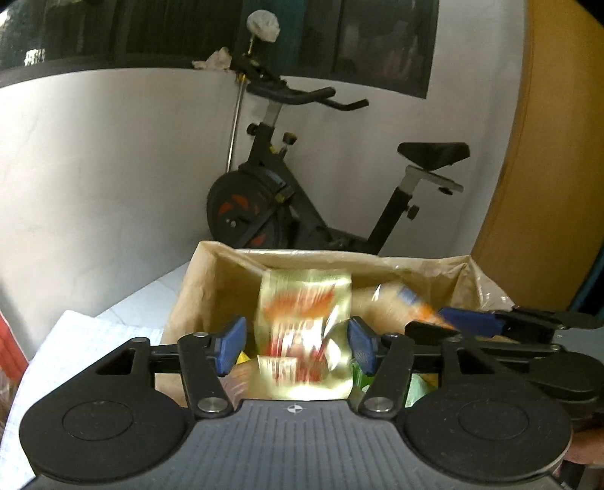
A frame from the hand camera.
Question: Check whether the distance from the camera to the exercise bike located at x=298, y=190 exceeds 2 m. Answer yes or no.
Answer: no

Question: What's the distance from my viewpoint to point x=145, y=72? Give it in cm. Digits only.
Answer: 80.3

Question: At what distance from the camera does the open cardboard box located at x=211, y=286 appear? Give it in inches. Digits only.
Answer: 9.4

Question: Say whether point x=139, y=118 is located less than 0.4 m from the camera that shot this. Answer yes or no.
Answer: no

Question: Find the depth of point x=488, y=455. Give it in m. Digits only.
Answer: 0.035

